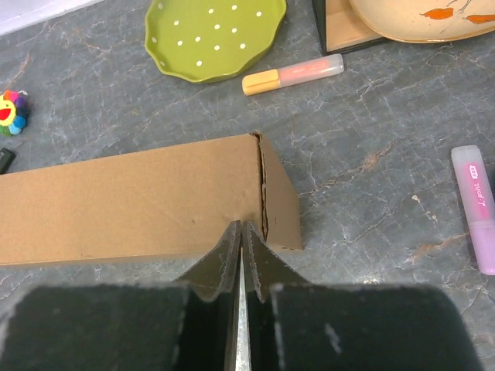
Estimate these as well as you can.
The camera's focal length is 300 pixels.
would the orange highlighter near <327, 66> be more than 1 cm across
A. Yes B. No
A. Yes
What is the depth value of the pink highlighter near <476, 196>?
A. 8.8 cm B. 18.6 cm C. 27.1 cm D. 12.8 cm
C. 27.1 cm
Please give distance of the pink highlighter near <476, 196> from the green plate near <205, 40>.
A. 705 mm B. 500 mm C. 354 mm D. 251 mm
C. 354 mm
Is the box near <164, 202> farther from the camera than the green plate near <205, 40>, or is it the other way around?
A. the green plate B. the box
A. the green plate
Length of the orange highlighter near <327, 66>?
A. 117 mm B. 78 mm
A. 117 mm
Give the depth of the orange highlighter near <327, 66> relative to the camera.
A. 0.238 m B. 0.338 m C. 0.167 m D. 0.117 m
B. 0.338 m
